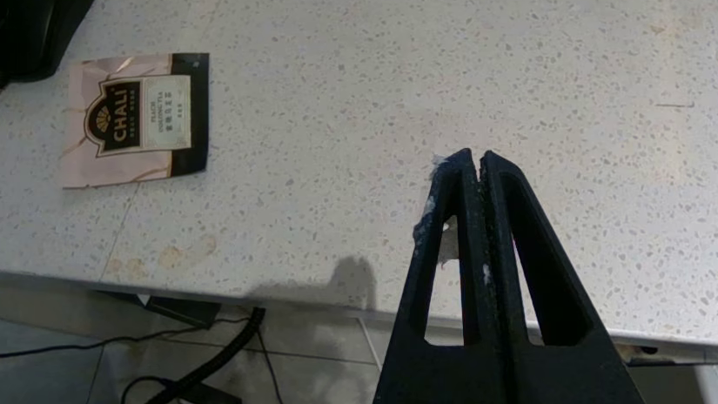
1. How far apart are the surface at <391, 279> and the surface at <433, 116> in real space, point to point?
11.0cm
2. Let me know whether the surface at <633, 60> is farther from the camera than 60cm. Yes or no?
no
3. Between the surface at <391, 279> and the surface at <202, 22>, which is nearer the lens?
the surface at <391, 279>
